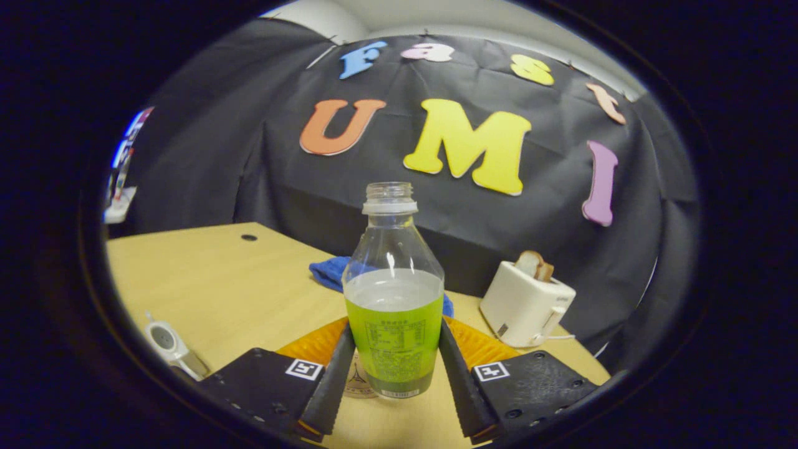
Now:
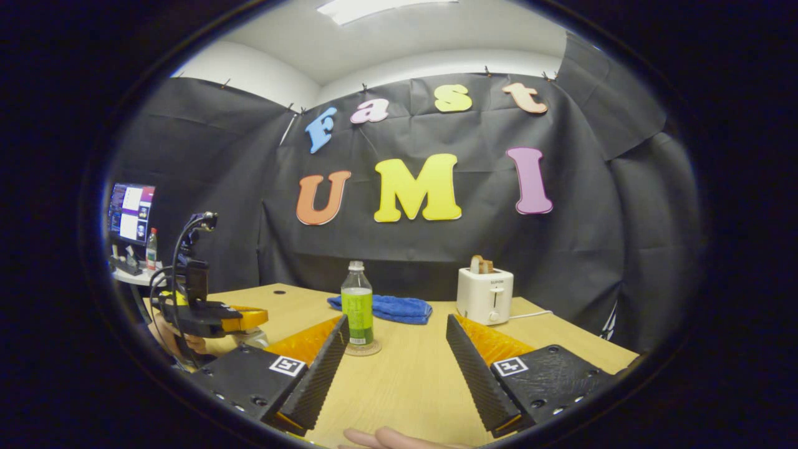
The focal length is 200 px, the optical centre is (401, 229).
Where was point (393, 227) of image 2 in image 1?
[426, 180]
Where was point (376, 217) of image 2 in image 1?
[407, 161]
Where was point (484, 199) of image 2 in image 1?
[550, 184]
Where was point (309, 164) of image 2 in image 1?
[334, 88]
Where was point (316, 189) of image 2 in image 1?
[334, 114]
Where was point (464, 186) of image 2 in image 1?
[532, 160]
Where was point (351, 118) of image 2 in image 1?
[403, 53]
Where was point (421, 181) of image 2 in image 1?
[480, 134]
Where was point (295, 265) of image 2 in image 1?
[282, 202]
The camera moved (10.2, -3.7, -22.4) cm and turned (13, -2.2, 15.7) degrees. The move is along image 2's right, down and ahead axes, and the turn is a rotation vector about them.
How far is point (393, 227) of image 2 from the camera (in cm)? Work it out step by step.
Match in image 1: (426, 180)
Lens distortion: too large to triangulate
Depth by eye ≈ 79.7 cm
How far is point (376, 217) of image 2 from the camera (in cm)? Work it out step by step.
Match in image 1: (407, 161)
Lens distortion: too large to triangulate
Depth by eye ≈ 82.9 cm
